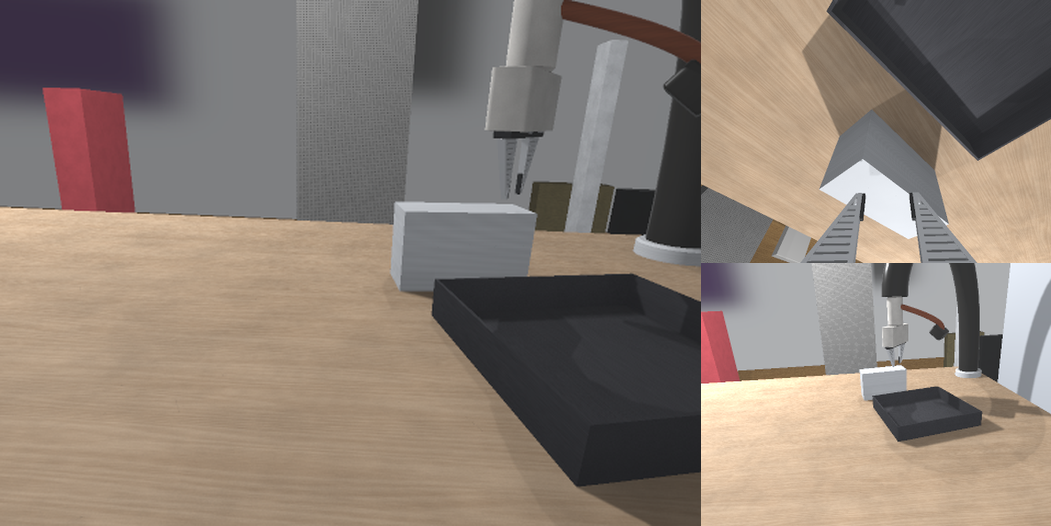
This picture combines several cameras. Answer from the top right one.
The real-world distance between the block at column 881, row 174 and the tray at column 987, row 46 is approximately 14.3 centimeters.
Looking through the camera, the tray at column 987, row 46 is about 15.4 centimeters away.
The camera is separated from the block at column 881, row 174 by 14.1 centimeters.
